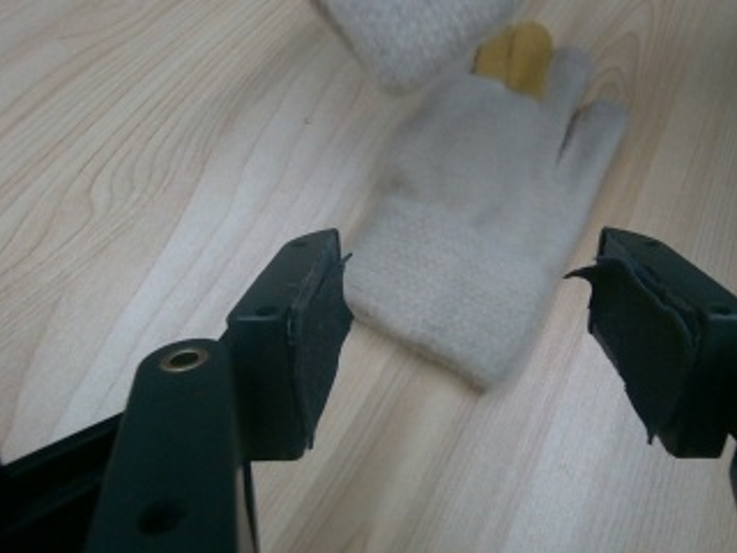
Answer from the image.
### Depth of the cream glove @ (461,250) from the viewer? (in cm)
Approximately 20.8 centimetres.

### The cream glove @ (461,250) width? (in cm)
Just about 9.0 centimetres.

